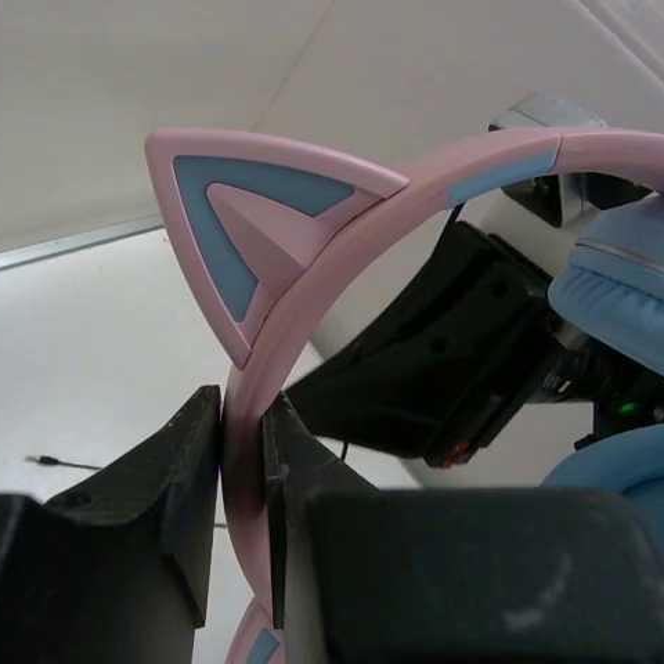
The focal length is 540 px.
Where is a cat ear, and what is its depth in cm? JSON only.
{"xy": [251, 204], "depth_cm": 11.0}
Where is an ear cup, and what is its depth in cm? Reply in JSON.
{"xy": [657, 466], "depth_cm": 16.9}
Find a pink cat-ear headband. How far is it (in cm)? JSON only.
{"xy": [275, 222], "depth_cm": 11.1}
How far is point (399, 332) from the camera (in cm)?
24.3
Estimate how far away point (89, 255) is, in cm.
74.8
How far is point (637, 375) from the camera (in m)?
0.279
